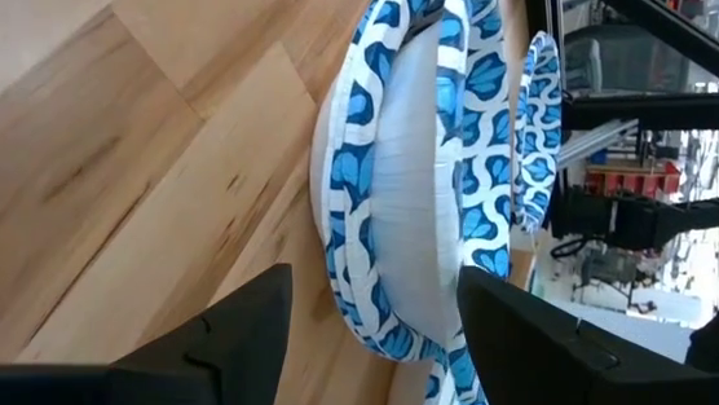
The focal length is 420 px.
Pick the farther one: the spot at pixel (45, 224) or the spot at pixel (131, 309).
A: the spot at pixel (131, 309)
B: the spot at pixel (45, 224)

A: the spot at pixel (131, 309)

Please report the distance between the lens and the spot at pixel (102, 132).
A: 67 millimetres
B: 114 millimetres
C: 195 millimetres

B: 114 millimetres

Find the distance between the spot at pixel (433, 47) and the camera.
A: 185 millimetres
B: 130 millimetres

B: 130 millimetres

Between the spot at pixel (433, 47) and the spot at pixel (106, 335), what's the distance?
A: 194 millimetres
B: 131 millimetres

B: 131 millimetres

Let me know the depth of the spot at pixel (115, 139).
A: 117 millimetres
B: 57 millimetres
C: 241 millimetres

A: 117 millimetres

